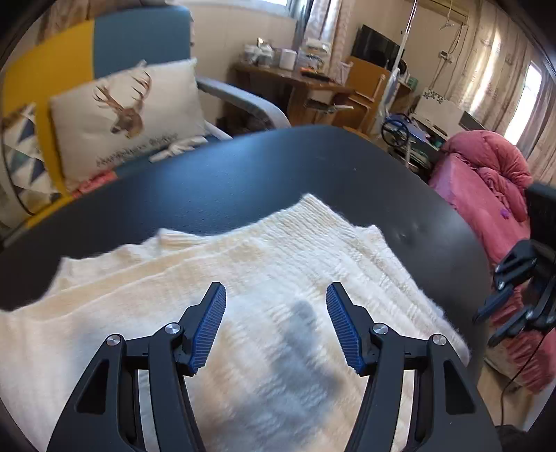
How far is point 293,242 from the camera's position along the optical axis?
0.617 feet

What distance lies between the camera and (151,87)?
440mm

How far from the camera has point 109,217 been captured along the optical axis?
0.600 ft

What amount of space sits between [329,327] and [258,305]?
2.07 inches

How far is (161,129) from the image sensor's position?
52.5 centimetres

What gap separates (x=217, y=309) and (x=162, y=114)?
0.64 meters

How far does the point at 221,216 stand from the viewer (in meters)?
0.21

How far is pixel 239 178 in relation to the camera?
257mm

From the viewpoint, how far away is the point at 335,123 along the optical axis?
44.72 inches

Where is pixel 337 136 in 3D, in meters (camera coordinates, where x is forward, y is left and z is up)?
(0.418, -0.137, 0.207)

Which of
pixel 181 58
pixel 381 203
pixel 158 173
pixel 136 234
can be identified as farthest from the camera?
pixel 181 58

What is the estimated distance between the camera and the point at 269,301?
14.3 centimetres

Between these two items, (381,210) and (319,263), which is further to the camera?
(381,210)

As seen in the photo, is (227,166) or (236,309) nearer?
(236,309)

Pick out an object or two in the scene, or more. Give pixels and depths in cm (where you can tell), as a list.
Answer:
- cream knitted garment [243,278]: 15.6 cm
- cluttered wooden desk [295,79]: 74.7 cm
- pink quilt [486,181]
- round black table [243,174]: 26.3 cm
- deer cushion [129,111]: 41.9 cm

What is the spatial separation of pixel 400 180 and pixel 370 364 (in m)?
0.39

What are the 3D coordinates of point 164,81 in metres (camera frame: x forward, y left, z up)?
(0.462, 0.334, 0.453)
